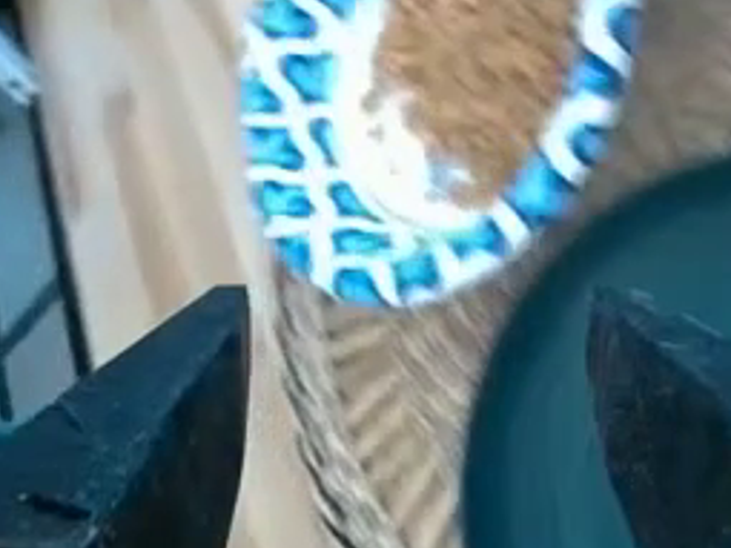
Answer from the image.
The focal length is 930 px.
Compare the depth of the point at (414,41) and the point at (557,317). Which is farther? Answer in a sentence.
Of the point at (414,41) and the point at (557,317), the one sitting further away is the point at (414,41).
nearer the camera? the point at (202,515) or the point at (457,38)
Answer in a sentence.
For the point at (202,515) versus the point at (457,38), closer to the camera is the point at (202,515).
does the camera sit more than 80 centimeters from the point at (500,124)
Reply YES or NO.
NO
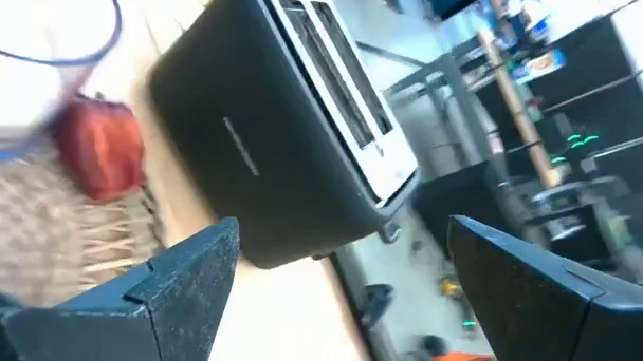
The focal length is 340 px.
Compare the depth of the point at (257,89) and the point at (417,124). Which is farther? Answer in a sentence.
Of the point at (257,89) and the point at (417,124), the one sitting further away is the point at (417,124).
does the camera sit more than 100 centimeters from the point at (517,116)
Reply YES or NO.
YES
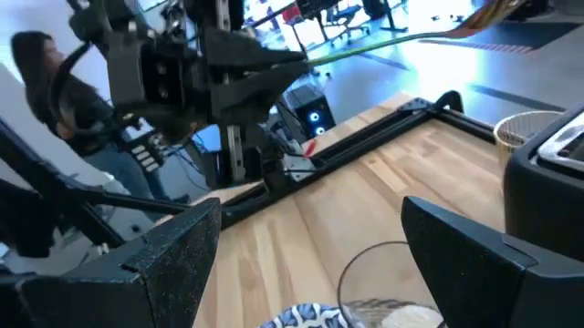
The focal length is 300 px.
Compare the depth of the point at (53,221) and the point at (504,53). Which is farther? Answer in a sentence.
Of the point at (53,221) and the point at (504,53), the one sitting further away is the point at (504,53).
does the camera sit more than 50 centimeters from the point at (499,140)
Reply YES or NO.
NO
